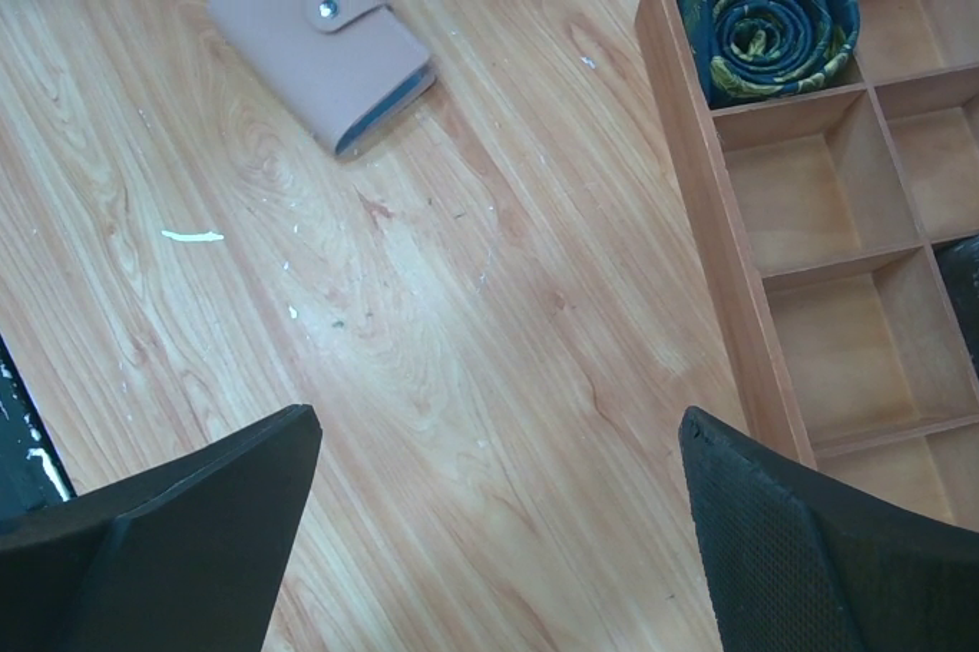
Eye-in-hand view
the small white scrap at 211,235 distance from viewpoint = 13.1 inches
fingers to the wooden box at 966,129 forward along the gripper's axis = 9.2 inches
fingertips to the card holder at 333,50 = 10.5 inches
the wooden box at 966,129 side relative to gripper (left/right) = right
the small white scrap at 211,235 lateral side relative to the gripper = left
